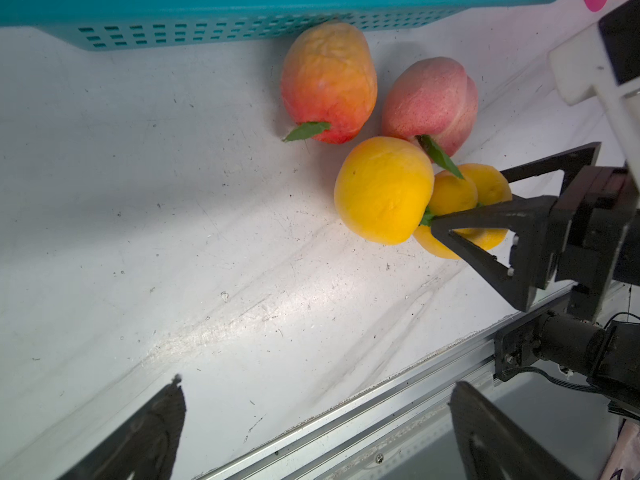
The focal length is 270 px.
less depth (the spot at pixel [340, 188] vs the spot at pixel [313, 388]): The spot at pixel [340, 188].
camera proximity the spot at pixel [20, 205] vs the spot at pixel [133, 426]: The spot at pixel [133, 426].
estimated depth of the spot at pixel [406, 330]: 11.8 inches.
